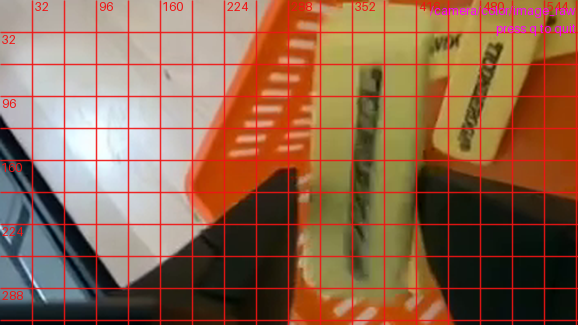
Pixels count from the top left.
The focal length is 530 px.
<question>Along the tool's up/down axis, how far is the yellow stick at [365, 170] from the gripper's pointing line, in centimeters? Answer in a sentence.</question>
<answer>I'd say 0.7cm up.</answer>
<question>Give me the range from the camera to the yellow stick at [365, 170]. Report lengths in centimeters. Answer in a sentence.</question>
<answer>That's 10.3cm.</answer>
